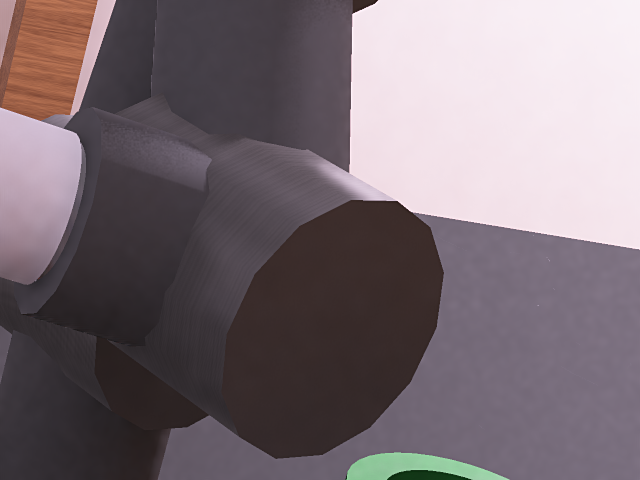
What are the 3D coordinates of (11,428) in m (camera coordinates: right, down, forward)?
(-0.124, 0.076, 0.915)

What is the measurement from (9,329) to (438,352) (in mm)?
487

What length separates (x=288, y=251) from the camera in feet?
2.39

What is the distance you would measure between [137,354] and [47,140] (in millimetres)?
85

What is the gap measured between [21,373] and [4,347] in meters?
0.29

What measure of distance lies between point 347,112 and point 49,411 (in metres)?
0.18

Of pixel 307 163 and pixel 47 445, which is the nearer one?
pixel 307 163

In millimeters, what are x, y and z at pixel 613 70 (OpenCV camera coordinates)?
(483, -279, 3754)

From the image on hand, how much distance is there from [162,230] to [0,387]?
20.9 cm

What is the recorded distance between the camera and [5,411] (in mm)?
919

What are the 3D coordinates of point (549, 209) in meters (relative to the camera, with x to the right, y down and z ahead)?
(0.386, -0.051, 3.836)

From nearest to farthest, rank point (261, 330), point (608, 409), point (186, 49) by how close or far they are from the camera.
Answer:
point (261, 330) → point (186, 49) → point (608, 409)

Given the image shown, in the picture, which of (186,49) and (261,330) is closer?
(261,330)

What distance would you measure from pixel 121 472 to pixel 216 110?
195mm

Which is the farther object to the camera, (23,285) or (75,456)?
(75,456)

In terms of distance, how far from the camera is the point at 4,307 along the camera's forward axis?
2.980ft

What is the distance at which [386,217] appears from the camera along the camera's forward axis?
752 mm

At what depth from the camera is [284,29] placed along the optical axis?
2.638ft

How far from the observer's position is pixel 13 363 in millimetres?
916

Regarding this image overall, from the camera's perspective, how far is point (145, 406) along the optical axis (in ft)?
2.91

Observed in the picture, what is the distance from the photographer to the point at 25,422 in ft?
2.99

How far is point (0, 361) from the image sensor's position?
1172 mm

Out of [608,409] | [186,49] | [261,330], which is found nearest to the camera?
[261,330]
